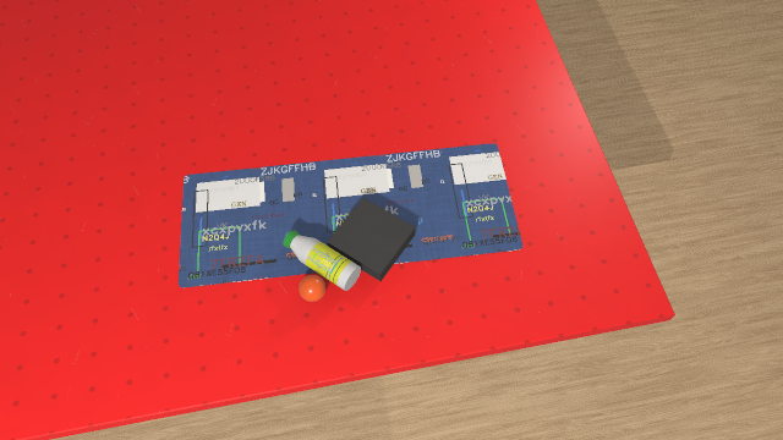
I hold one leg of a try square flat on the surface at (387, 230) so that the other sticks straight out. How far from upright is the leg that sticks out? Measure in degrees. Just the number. 0
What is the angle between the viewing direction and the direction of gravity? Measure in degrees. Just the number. 30
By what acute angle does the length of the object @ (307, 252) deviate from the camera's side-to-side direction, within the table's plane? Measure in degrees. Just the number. 35
